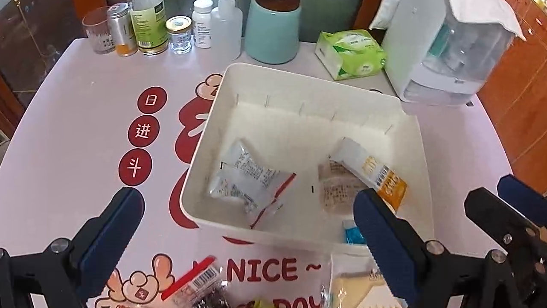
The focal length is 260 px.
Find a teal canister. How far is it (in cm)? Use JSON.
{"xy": [271, 39], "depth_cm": 48.2}
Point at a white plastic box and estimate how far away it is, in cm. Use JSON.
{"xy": [292, 119], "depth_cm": 44.4}
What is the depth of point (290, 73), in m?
0.390
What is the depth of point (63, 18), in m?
1.299
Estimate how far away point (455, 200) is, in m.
0.356
